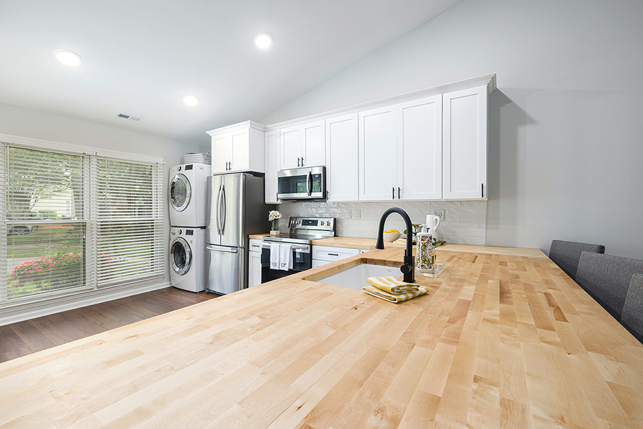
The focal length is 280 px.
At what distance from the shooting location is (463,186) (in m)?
2.57

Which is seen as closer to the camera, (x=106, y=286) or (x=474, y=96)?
(x=474, y=96)

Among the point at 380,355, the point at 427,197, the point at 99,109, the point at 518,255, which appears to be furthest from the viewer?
the point at 99,109

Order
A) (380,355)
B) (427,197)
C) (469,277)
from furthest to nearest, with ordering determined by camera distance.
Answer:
(427,197)
(469,277)
(380,355)

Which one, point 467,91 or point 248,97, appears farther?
point 248,97

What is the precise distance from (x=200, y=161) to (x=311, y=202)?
1.95m

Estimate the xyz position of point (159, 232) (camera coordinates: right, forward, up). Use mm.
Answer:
(-2592, 4430, -287)

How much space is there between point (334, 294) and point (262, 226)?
3081mm

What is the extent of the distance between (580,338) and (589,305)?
13.7 inches

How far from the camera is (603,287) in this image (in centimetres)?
128

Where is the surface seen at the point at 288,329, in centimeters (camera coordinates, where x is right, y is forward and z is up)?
(-9, 77, -32)

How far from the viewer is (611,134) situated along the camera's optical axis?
2.31 meters

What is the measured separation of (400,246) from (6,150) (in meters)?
4.35

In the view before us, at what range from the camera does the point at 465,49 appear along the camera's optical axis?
2863 mm

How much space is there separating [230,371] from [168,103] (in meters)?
3.82

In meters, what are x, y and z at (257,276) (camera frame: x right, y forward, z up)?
(-0.85, 3.68, -0.83)

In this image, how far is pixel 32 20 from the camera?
2.16 metres

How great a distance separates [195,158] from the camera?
4418mm

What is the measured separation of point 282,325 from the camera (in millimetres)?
790

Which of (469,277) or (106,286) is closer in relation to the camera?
(469,277)

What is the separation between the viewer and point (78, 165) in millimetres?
3564

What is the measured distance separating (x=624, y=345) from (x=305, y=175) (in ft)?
10.2

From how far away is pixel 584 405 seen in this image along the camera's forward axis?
0.47 meters
